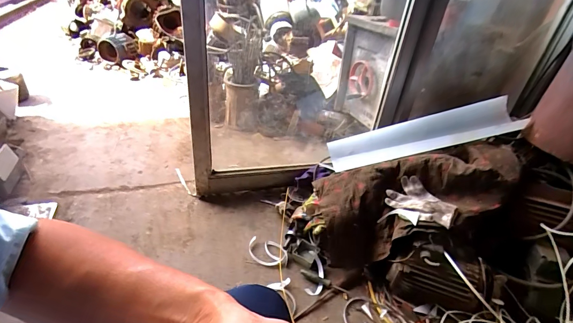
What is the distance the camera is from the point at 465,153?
1022 millimetres

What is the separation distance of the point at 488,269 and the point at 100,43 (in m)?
2.676

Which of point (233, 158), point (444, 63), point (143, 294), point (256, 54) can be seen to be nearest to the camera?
point (143, 294)

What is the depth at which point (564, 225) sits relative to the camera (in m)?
0.885

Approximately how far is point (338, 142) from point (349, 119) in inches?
23.15

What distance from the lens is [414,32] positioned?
41.08 inches

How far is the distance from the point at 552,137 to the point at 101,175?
1.603 metres

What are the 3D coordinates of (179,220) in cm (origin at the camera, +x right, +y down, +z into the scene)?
(-38.7, 21.1, 116.0)

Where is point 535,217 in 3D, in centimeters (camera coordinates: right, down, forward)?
(70.0, 15.6, 90.5)

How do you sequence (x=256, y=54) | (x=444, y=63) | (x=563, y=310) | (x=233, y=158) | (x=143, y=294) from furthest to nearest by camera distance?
(x=256, y=54)
(x=233, y=158)
(x=444, y=63)
(x=563, y=310)
(x=143, y=294)

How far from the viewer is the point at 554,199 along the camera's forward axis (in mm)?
911

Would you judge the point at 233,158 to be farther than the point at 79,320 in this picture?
Yes

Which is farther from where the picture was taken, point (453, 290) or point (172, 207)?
point (172, 207)

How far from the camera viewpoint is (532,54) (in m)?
1.355

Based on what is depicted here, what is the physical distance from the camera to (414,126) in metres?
1.118

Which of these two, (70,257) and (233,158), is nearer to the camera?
(70,257)

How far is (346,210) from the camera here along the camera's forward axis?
961 millimetres

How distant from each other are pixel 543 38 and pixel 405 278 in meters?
1.145

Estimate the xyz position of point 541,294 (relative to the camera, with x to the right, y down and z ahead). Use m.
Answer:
(0.706, 0.367, 0.892)

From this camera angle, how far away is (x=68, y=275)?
303 millimetres

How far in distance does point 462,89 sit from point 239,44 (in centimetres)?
132.3

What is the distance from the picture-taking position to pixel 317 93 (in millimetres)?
1321

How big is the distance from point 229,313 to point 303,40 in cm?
274.2
